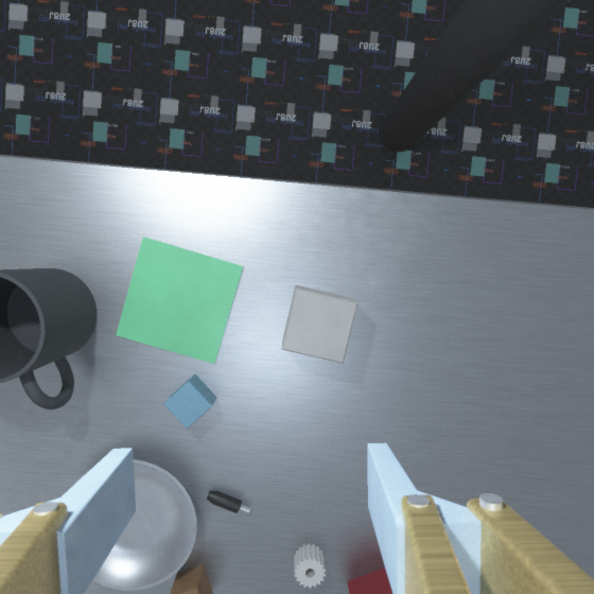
Prompt: Say the depth of the plug located at 227,502. (Unit: mm) Reply in plain English.
Response: The camera depth at the plug located at 227,502 is 461mm.

Prompt: Distance of the cube located at 190,401 from the lens (mm)? Reply in plain English.
Response: The depth of the cube located at 190,401 is 434mm.

Prompt: dist the mug located at 58,327 to the spot at 1,426 (mm)? Reply in plain English.
Response: The mug located at 58,327 and the spot at 1,426 are 159mm apart.

